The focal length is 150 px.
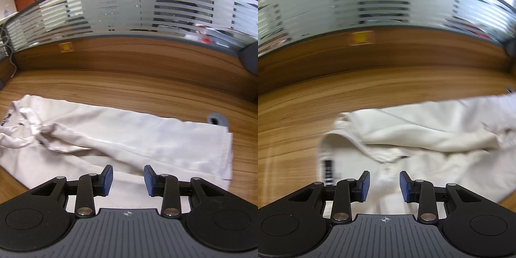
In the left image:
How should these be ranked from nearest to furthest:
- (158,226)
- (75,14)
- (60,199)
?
1. (158,226)
2. (60,199)
3. (75,14)

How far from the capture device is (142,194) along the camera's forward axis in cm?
22.6

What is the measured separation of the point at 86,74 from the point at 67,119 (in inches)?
8.66

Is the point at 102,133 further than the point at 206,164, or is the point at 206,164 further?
the point at 102,133

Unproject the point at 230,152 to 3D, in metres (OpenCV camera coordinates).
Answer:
(0.206, 0.046, 0.249)

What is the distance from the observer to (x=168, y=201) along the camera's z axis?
6.4cm

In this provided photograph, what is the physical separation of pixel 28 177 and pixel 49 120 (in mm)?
166

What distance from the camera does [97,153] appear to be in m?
0.28

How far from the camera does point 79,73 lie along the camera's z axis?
503mm

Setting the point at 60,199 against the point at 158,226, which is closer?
the point at 158,226

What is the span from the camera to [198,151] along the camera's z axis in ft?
0.86

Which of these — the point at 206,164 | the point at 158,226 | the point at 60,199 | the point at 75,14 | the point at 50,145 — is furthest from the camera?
the point at 75,14

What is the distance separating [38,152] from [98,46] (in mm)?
368

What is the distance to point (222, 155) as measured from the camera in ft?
0.81

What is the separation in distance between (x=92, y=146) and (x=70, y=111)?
139 mm

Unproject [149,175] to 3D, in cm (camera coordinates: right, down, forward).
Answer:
(1.5, 3.5, 10.7)

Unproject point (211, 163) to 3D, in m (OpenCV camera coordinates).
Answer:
(0.153, 0.063, 0.239)

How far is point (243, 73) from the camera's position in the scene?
315mm

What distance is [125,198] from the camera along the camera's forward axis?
224mm

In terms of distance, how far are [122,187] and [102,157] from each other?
0.07 metres

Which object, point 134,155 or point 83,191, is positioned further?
point 134,155

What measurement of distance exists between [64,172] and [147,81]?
33.8 centimetres

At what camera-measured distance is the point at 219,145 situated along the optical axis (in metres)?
0.26
